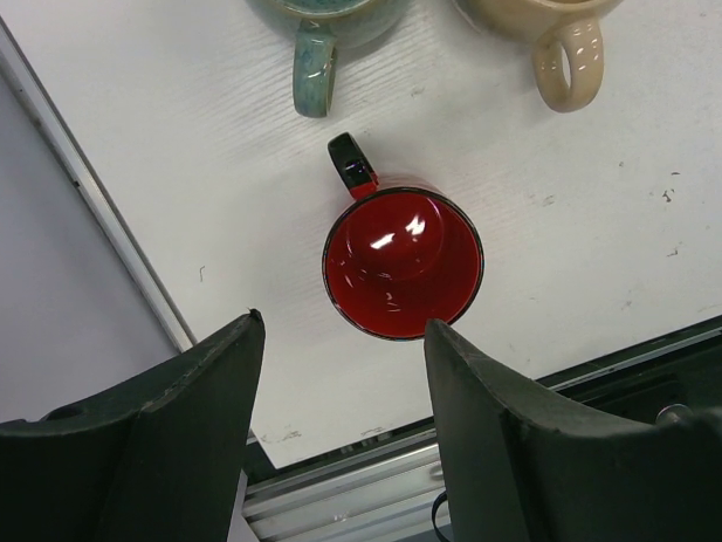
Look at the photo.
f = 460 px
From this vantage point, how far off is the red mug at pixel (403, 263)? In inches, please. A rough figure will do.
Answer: Its depth is about 13 in.
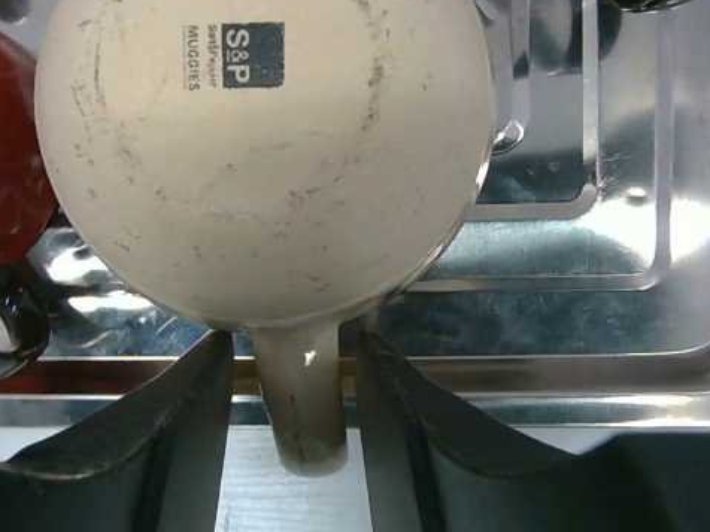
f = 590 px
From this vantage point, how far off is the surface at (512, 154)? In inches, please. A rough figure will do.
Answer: Its depth is about 7 in.
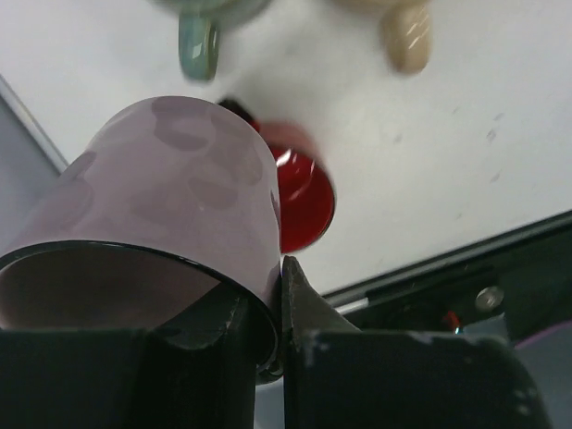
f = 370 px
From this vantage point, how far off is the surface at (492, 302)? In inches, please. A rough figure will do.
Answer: Its depth is about 16 in.
